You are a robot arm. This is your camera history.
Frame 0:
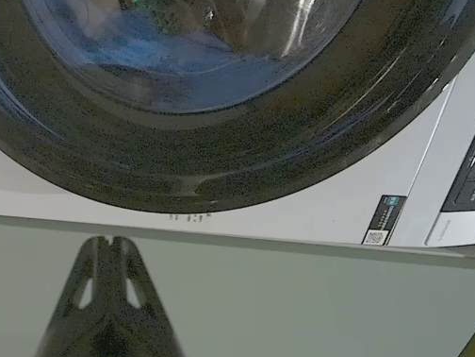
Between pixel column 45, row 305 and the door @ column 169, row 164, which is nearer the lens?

the door @ column 169, row 164

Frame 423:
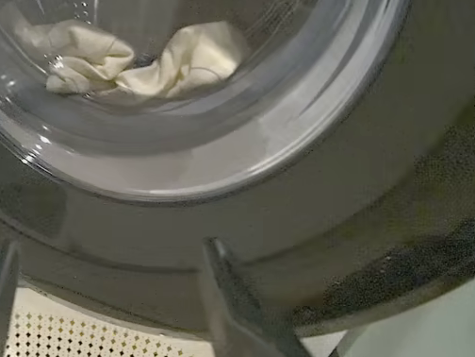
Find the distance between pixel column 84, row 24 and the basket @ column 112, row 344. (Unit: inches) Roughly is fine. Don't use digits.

fourteen inches

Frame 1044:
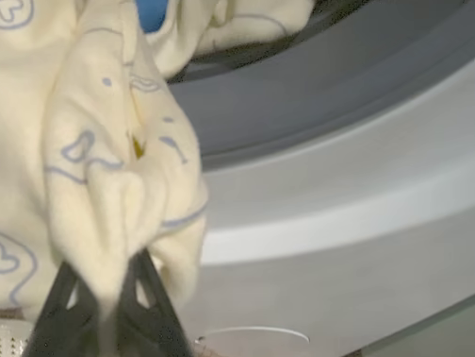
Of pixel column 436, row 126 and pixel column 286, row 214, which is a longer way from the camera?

pixel column 286, row 214

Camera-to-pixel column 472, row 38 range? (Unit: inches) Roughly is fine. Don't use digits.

eight inches

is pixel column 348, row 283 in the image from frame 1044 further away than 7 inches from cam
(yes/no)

yes

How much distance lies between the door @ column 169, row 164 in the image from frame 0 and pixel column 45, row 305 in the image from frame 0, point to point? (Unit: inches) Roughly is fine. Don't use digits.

twelve inches

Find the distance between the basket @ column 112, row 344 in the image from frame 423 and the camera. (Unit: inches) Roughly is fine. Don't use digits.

twenty inches

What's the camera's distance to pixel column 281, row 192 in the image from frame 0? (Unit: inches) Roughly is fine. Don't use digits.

eighteen inches

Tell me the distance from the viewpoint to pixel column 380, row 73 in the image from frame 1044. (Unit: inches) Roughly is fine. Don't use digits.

nine inches

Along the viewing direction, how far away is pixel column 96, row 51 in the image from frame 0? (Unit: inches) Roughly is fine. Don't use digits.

seventeen inches

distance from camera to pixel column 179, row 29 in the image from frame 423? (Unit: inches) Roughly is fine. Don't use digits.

sixteen inches

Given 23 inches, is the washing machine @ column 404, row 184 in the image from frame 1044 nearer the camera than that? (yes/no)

yes

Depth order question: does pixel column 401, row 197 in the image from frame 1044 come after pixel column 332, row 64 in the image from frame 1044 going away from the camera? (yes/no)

yes

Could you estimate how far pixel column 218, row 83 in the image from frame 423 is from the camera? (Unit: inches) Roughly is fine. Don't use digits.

seventeen inches

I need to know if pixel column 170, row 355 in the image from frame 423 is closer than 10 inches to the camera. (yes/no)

no

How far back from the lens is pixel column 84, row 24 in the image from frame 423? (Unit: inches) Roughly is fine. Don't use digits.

sixteen inches

